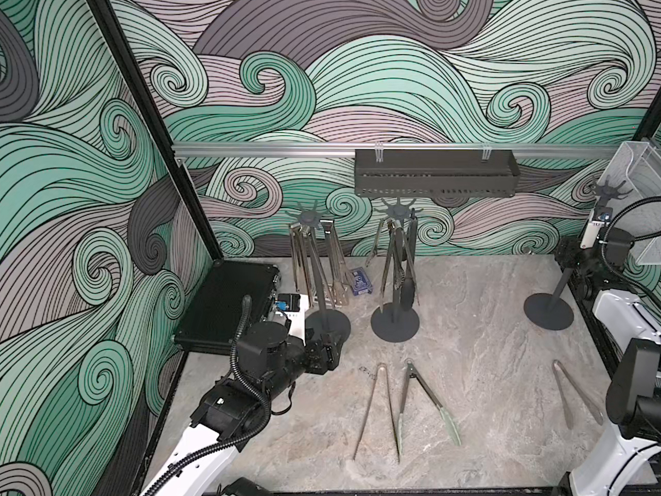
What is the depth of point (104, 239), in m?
0.772
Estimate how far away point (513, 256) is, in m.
1.258
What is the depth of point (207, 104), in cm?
90.4
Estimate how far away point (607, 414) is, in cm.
55.4
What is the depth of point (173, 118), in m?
0.923
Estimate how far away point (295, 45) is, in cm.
80.8
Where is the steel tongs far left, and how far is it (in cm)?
(300, 232), 73.2 cm
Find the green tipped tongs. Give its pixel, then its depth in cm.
(410, 370), 96.1 cm
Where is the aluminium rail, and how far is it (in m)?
(180, 150), 0.965 m
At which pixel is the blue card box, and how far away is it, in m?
(360, 283), 1.147 m
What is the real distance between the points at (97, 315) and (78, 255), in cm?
12.8
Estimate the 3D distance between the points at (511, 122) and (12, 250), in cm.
102.9
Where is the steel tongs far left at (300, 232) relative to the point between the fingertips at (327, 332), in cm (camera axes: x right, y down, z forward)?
-5.2, -19.7, -0.9
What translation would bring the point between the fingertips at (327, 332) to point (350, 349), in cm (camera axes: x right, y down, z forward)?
2.4, 7.9, 27.6
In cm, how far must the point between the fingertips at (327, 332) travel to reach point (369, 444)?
30.6
